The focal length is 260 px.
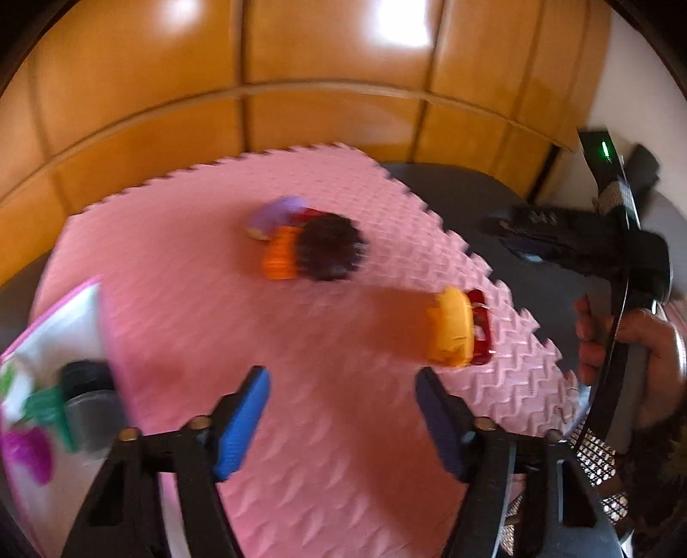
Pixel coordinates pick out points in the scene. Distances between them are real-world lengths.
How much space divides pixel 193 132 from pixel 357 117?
1.011 ft

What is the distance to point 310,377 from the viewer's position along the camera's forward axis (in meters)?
0.180

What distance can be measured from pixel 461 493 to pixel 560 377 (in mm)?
162

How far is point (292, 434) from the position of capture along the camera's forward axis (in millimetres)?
153

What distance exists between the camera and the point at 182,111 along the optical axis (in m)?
0.284

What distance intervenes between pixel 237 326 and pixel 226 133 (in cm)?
36.3

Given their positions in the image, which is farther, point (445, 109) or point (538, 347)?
point (445, 109)

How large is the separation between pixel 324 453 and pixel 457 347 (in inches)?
4.75

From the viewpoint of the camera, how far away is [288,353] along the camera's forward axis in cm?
19.0

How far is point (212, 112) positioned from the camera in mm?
313

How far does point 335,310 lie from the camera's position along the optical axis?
219 millimetres

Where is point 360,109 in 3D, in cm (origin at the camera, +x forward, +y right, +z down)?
(41.9, 3.7, -37.2)

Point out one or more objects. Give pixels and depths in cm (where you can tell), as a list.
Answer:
- red bottle (480, 326): 20.0 cm
- pink-rimmed white tray (56, 326)
- pink foam mat (214, 300): 20.9 cm

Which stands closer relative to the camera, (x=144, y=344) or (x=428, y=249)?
(x=144, y=344)

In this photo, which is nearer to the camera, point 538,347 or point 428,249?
point 538,347

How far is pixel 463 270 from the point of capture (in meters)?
0.270

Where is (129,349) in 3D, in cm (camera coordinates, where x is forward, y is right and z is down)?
(16.6, -17.9, 4.2)

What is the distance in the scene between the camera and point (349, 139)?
467mm
